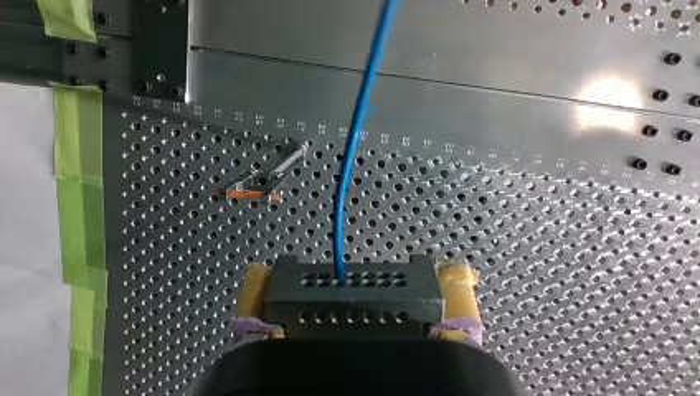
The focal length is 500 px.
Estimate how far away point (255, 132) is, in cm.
47.2
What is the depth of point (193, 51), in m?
0.456
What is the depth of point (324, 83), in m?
0.452
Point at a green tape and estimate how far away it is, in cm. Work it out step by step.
Location: (78, 205)
Edges: (61, 239), (104, 238)
Apparent span = √((104 - 61)² + (239 - 238)²) = 43 px
True span ≈ 4.8 cm
Distance from the camera = focal length × true span / apparent span = 500 × 4.8 / 43 = 55.8 cm
